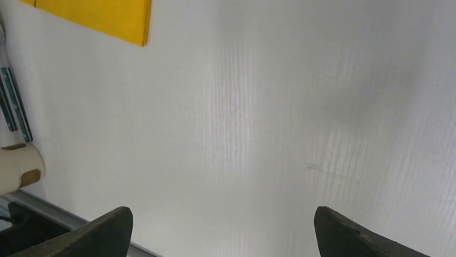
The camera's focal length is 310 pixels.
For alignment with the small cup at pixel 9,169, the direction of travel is left.
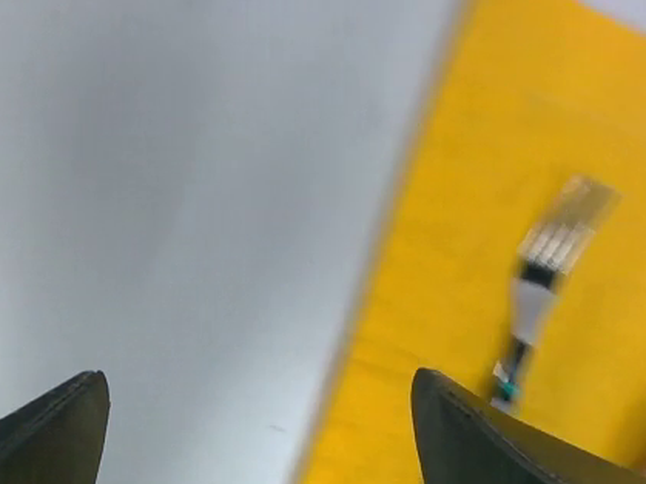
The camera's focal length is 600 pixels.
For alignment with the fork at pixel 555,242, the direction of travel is right.
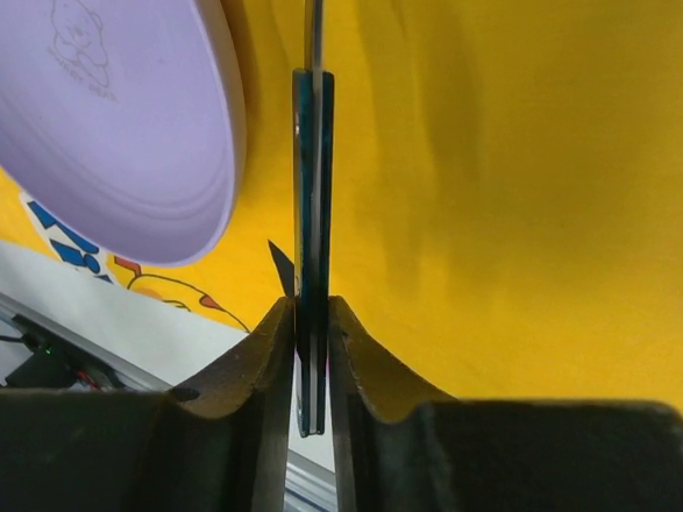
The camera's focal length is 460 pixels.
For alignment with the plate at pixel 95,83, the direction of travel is left.
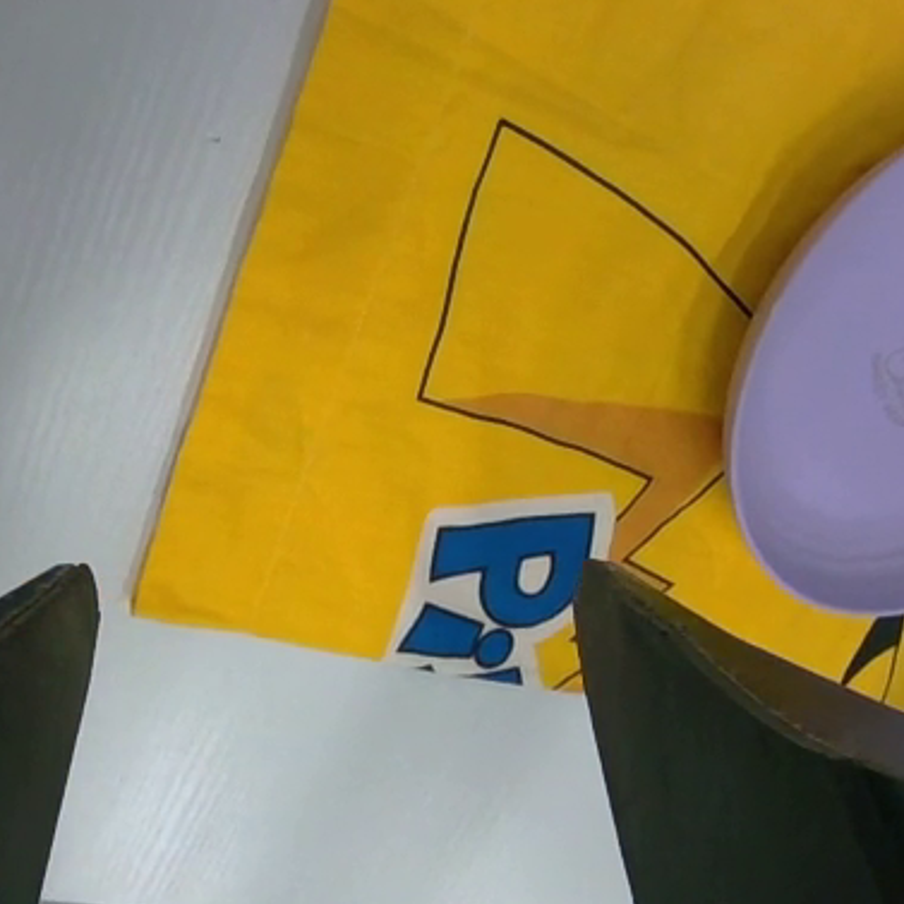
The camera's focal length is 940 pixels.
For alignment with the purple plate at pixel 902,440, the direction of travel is right.
